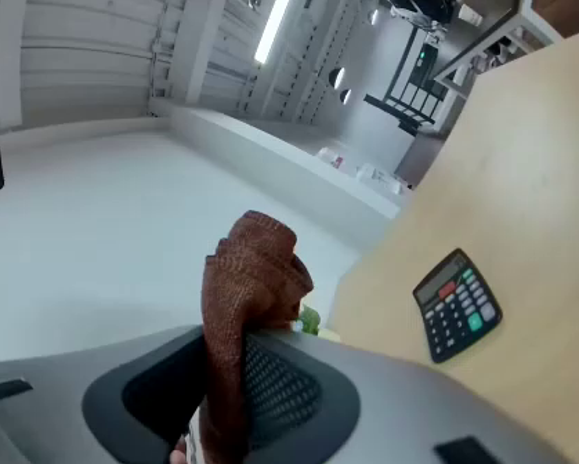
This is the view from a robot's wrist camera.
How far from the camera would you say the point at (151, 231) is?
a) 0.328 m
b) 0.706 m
b)
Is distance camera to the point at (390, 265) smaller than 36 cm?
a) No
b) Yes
a)
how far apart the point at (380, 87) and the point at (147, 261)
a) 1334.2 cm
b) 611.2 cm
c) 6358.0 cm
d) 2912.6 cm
b)
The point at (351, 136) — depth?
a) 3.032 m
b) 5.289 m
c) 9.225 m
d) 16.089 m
b)
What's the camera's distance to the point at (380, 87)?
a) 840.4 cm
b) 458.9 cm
b)
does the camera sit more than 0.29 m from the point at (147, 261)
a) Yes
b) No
a)
